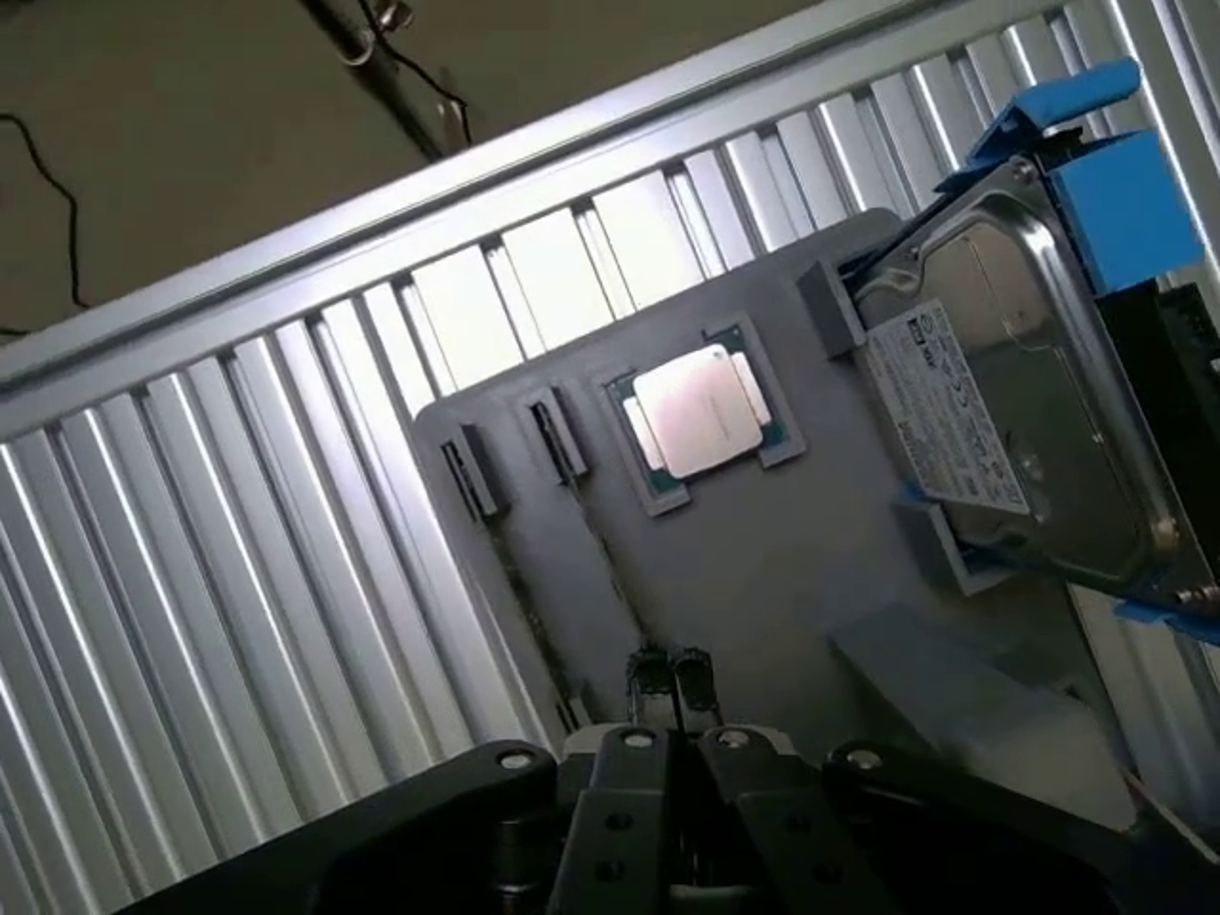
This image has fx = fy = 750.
Q1. Let me know whether the square silver processor at pixel (698, 410) exceeds 9 cm in width. Return JSON.
A1. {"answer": false}

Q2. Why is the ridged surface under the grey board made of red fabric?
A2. It isn't; it's silver and looks metallic.

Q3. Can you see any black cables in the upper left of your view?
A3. Yes, there are thin black cables there.

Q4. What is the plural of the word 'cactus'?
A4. Cacti or cactuses

Q5. In this picture, how far from the camera is the holder at pixel (761, 551) (cm)? Return JSON.
A5. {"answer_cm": 28.9}

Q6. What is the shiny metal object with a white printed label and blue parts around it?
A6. A hard drive

